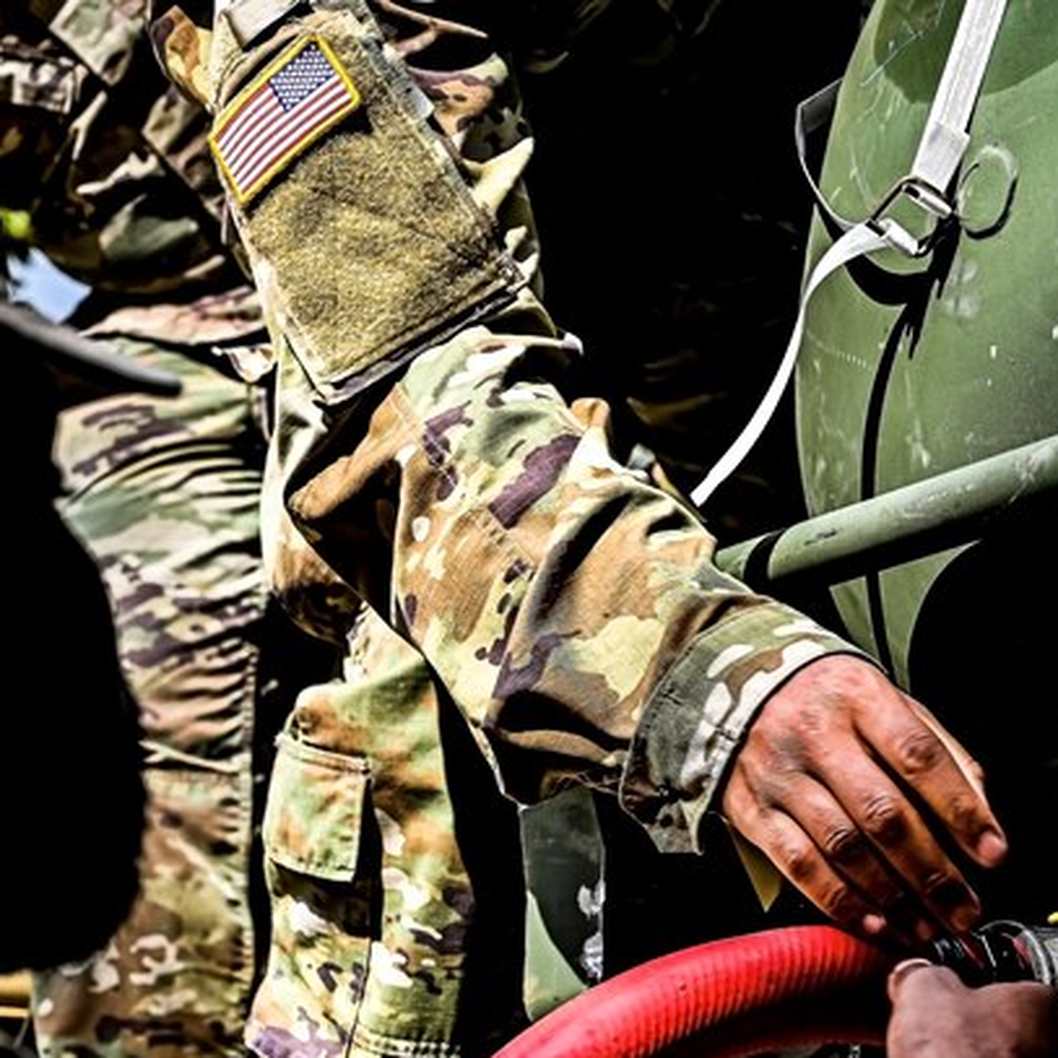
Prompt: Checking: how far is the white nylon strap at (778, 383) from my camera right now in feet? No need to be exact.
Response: 8 feet

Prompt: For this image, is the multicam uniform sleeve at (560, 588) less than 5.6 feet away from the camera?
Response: no

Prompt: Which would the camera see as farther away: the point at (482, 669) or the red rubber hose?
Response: the point at (482, 669)

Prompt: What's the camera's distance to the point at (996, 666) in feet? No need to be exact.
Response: 8 feet

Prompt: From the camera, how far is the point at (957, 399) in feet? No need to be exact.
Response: 8 feet

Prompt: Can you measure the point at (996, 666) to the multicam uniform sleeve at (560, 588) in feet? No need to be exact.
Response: 1 foot

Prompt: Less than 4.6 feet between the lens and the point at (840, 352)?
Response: no

